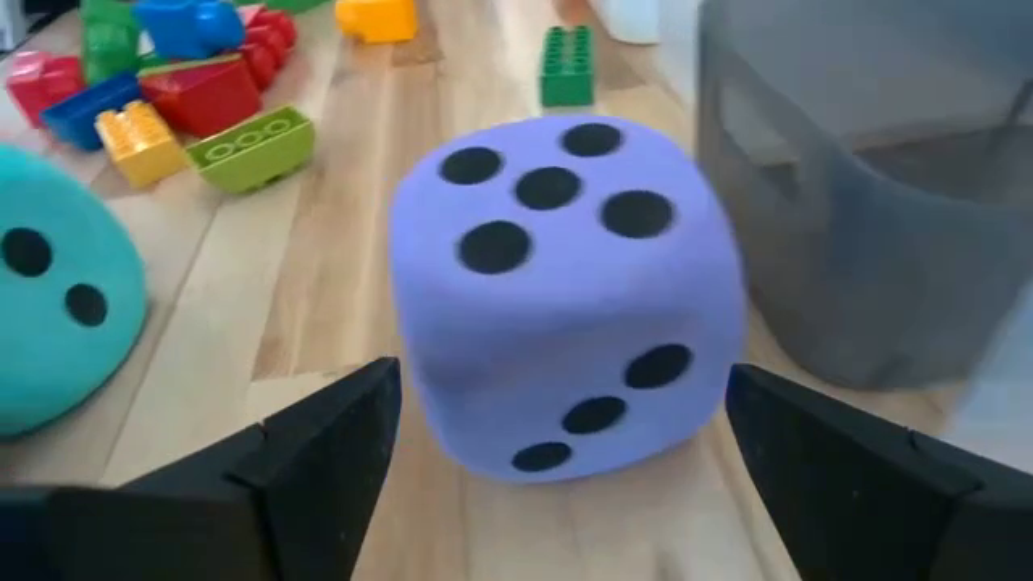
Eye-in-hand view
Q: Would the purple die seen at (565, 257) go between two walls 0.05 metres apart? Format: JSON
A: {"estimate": false}
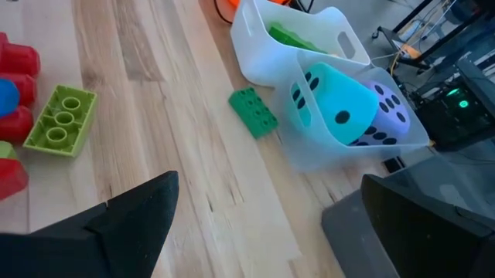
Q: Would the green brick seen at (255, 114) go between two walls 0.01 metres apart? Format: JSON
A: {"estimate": false}
